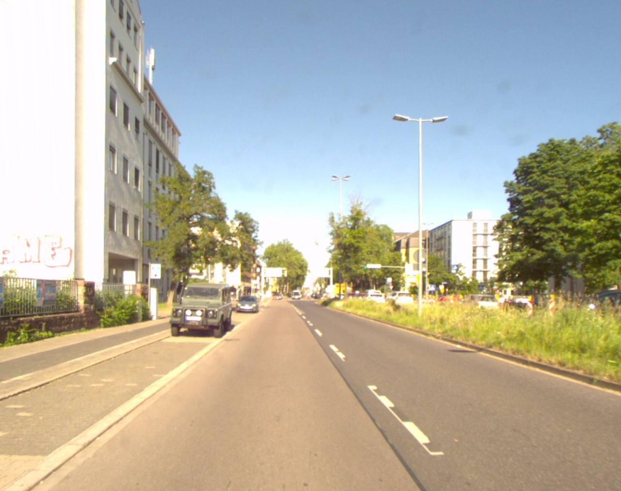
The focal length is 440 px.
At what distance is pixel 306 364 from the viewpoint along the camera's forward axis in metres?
10.0

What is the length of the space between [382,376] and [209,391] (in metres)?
3.33

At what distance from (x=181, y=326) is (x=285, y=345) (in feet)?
12.4

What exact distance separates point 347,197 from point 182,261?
52.9 ft

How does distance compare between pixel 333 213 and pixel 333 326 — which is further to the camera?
pixel 333 213

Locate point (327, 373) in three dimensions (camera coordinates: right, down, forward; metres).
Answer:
(0.32, 2.62, 8.80)

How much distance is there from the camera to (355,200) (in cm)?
4434

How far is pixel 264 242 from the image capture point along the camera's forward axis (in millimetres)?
33235

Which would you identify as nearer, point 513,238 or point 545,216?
point 545,216

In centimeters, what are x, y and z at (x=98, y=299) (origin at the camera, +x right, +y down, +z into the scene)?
(-875, 223, 1737)

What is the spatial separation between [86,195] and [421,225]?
1897 cm

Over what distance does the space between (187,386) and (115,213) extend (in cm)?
2245

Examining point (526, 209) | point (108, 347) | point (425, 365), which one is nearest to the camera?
point (425, 365)

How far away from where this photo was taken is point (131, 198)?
30.4m

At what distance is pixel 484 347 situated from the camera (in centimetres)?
1149

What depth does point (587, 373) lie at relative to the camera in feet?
24.8

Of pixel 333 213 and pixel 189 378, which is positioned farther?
pixel 333 213

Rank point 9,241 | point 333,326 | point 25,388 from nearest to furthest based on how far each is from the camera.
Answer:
point 25,388 < point 333,326 < point 9,241

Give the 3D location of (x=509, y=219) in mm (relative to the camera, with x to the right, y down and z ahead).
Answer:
(20340, -2404, 47906)

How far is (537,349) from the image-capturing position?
373 inches

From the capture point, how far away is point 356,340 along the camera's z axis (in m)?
14.9

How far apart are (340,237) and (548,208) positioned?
19069 mm

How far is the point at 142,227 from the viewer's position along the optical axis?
32.6m
